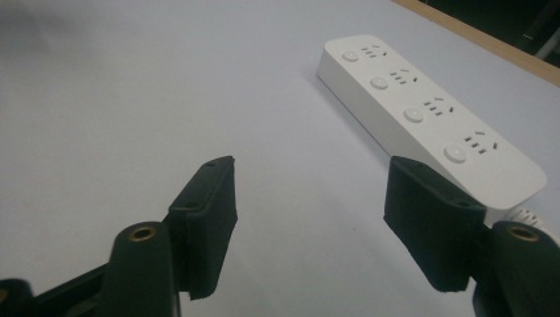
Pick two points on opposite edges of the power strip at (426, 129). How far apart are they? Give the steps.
Physical span ≈ 18.9 cm
Edge pixels: (325, 48), (518, 204)
Span in the image = √((518 − 325)² + (204 − 48)²) = 248 px
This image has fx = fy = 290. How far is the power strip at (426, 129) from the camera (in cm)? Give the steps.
Depth = focal length × physical span ÷ span in the image = 290 × 18.9 ÷ 248 = 22.1 cm
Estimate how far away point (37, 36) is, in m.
0.289
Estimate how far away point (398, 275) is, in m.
0.173
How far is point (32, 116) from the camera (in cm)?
22.2
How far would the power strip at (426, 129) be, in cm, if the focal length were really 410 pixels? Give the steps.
Depth = focal length × physical span ÷ span in the image = 410 × 18.9 ÷ 248 = 31.2 cm
